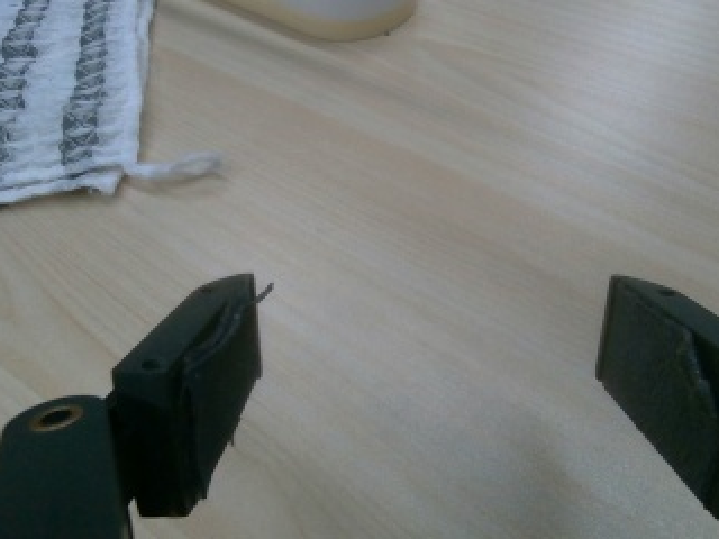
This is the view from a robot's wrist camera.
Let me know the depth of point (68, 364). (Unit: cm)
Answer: 14.8 cm.
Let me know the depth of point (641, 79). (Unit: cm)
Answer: 19.1 cm.
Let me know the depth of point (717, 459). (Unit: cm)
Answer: 6.5 cm.
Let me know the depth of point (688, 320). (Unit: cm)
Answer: 7.4 cm.
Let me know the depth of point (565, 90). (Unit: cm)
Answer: 19.2 cm.
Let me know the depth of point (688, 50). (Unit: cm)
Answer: 19.8 cm.
